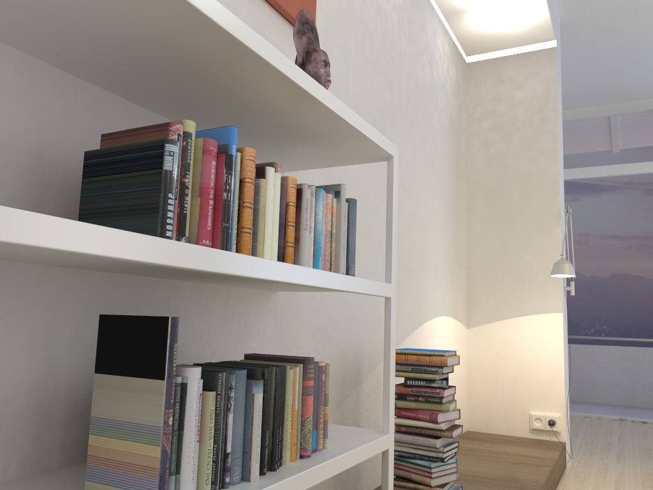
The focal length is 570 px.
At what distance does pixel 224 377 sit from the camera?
114 cm

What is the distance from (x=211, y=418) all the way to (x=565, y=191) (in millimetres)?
11863

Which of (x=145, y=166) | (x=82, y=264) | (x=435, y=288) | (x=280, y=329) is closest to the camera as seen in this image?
(x=145, y=166)

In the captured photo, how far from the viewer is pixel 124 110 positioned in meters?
1.44

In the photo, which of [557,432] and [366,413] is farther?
[557,432]

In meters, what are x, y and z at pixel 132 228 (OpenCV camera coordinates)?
(-0.34, -0.03, 1.00)

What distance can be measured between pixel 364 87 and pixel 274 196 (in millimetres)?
1662

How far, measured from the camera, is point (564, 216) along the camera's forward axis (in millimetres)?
4599

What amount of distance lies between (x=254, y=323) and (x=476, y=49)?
3653 mm

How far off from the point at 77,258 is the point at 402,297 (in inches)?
92.1

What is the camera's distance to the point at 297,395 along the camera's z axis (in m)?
1.39

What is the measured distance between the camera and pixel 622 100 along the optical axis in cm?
647

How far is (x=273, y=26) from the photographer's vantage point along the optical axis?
2093mm

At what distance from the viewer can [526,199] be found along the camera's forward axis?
443cm

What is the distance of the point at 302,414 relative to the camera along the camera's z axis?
1.41 m

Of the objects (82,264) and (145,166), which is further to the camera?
(82,264)

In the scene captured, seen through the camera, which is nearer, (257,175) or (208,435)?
(208,435)

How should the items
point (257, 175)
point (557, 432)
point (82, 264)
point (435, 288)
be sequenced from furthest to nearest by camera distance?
1. point (557, 432)
2. point (435, 288)
3. point (257, 175)
4. point (82, 264)

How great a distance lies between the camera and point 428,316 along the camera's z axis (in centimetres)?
363

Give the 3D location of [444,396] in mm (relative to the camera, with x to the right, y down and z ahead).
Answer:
(491, 632, 2360)

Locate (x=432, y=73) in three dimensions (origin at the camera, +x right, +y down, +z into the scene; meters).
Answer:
(0.72, -1.18, 3.88)

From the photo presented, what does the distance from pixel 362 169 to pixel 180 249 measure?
191cm

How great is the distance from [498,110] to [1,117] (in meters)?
4.13
